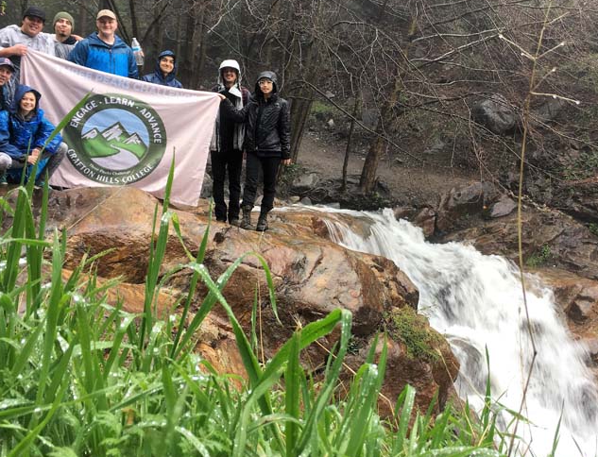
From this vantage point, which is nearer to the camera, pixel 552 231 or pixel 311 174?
pixel 552 231

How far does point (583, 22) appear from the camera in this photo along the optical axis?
9175 mm

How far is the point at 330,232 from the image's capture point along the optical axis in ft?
28.4

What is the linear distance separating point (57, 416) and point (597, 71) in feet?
40.0

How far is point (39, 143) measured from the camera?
5.27m

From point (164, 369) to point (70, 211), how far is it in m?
4.52

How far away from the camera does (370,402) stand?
1142mm

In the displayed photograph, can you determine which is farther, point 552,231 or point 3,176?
point 552,231

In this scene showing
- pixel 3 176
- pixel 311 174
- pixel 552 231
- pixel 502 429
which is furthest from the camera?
pixel 311 174

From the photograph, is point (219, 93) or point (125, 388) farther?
point (219, 93)

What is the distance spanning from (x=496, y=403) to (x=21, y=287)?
144 cm

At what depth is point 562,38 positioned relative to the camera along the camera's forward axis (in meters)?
8.47

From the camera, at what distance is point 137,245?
489 cm

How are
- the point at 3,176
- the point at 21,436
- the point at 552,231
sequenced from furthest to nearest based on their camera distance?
1. the point at 552,231
2. the point at 3,176
3. the point at 21,436

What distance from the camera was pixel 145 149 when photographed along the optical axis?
6193 mm

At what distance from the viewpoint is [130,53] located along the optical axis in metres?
6.37

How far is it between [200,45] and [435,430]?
40.6 feet

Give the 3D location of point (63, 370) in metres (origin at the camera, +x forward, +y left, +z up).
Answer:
(1.05, 0.46, -0.28)

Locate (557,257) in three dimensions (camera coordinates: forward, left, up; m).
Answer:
(11.18, -5.63, -0.63)

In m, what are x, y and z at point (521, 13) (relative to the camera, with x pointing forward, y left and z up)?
(10.09, -4.39, 4.23)

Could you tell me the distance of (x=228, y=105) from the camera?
567 centimetres

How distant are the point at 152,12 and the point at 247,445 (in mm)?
13455

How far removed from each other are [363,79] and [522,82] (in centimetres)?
350
